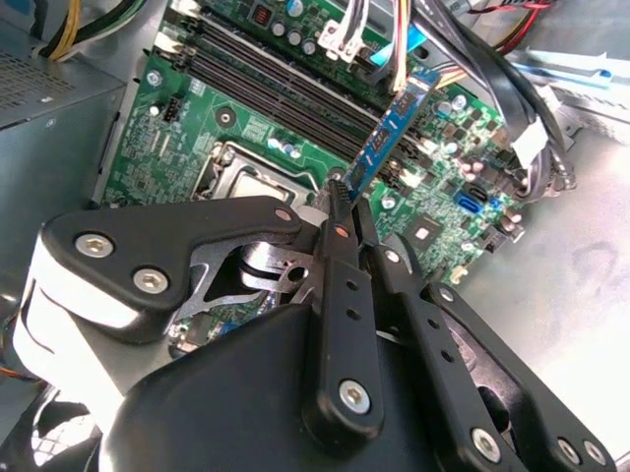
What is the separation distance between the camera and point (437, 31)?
16.6 centimetres

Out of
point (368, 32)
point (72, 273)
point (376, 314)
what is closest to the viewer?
point (72, 273)

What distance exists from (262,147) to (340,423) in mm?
197

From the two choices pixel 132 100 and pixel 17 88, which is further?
pixel 132 100

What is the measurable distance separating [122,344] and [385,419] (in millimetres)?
50

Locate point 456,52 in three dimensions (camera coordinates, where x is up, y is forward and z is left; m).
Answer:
(0.078, 0.167, -0.061)

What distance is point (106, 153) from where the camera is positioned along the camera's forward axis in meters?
0.24

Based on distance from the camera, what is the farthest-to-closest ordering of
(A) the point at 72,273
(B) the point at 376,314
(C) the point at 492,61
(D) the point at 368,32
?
(D) the point at 368,32, (C) the point at 492,61, (B) the point at 376,314, (A) the point at 72,273

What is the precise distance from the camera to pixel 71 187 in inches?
8.51

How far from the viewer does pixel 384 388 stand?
0.08 metres

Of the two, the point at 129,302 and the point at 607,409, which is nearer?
the point at 129,302

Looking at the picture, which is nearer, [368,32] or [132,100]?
[368,32]

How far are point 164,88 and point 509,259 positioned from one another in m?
0.24

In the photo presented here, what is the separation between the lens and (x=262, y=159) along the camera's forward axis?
23.5 cm

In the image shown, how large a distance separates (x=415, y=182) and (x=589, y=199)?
9.7cm

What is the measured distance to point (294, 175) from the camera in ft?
0.79

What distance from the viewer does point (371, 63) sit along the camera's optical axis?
194 millimetres

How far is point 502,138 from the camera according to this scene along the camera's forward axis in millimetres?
231

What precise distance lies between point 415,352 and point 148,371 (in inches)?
2.19

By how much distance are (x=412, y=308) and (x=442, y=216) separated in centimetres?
17.3

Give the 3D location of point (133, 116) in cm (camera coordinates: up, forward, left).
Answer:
(6.8, 22.6, 10.5)

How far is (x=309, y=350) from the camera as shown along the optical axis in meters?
0.08

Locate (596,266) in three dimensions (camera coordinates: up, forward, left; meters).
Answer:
(-0.018, 0.199, -0.145)
